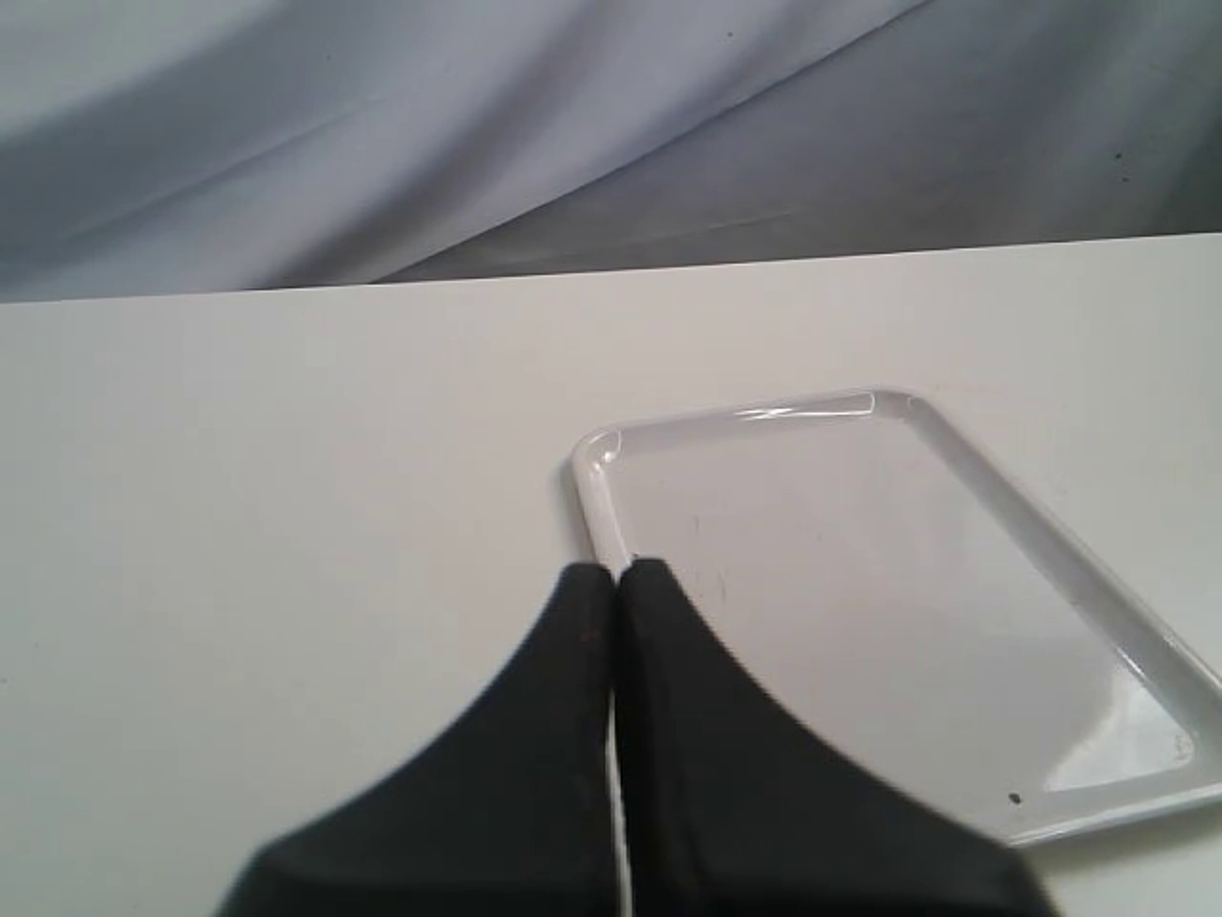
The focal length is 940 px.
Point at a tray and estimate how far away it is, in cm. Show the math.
Location: (888, 583)
Opposite edges: (684, 417), (1174, 809)
Size in the image = sqrt((1174 - 684)**2 + (809 - 417)**2) = 628 px
Physical size ~ 26.3 cm
Depth = focal length * physical size / size in the image = 940 * 26.3 / 628 = 39.4 cm
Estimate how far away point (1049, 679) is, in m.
0.340
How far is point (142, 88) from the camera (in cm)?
66.1
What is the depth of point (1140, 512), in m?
0.419
